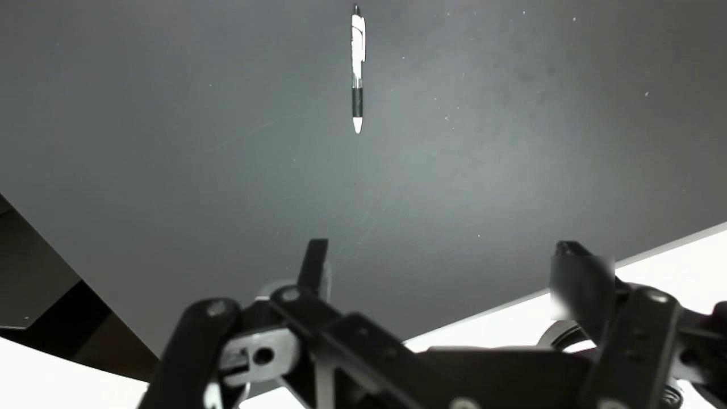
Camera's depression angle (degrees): 65
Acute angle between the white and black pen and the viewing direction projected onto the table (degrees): 3
